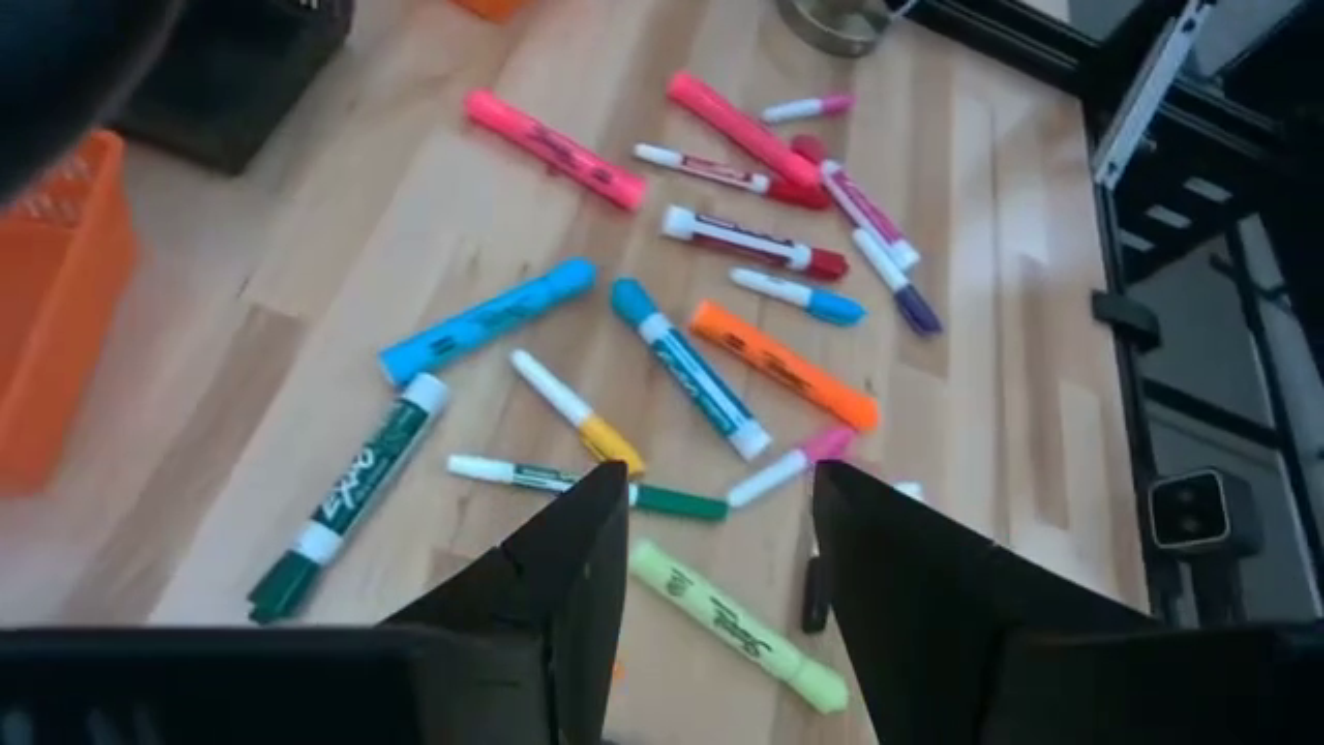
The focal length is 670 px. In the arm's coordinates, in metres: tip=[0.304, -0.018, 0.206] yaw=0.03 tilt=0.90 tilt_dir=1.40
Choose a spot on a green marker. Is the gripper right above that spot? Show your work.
Green marker: pixel (658, 499)
Going straight down, the gripper lands at: (570, 665)
Offset right in the image ≈ 0.036 m
Offset up in the image ≈ 0.076 m
Image right, in the arm's axes = (cos(yaw), sin(yaw)) = (cos(0.03), sin(0.03)) = (1.000, 0.030)
Image up, in the arm's axes = (-sin(yaw), cos(yaw)) = (-0.030, 1.000)
Move = offset right × image right + offset up × image up = 0.036 × (1.000, 0.030) + 0.076 × (-0.030, 1.000) = (0.034, 0.077) m
New position = tip + move = (0.304, -0.018) + (0.034, 0.077) = (0.338, 0.059) m
Length of the move = √(0.034² + 0.077²) = 0.084 m
Lined up (within 0.02 m)? 0.084 ≥ 0.02, so no
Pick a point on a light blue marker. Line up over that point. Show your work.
Light blue marker: pixel (435, 348)
Going straight down, the gripper lands at: (570, 665)
Offset right in the image ≈ -0.078 m
Offset up in the image ≈ 0.136 m
Image right, in the arm's axes = (cos(yaw), sin(yaw)) = (cos(0.03), sin(0.03)) = (1.000, 0.030)
Image up, in the arm's axes = (-sin(yaw), cos(yaw)) = (-0.030, 1.000)
Move = offset right × image right + offset up × image up = -0.078 × (1.000, 0.030) + 0.136 × (-0.030, 1.000) = (-0.082, 0.134) m
New position = tip + move = (0.304, -0.018) + (-0.082, 0.134) = (0.222, 0.116) m
Length of the move = √((-0.082)² + 0.134²) = 0.157 m
Lined up before moving (within 0.02 m)? 0.157 ≥ 0.02, so no
